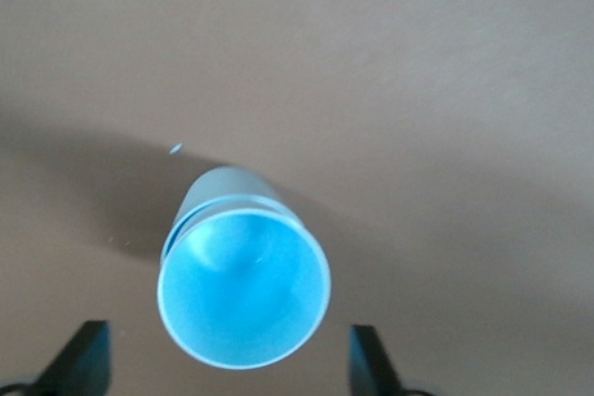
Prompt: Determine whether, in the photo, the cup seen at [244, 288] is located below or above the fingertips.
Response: above

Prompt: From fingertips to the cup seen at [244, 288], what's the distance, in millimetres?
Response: 140

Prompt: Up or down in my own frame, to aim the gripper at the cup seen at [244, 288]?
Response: down

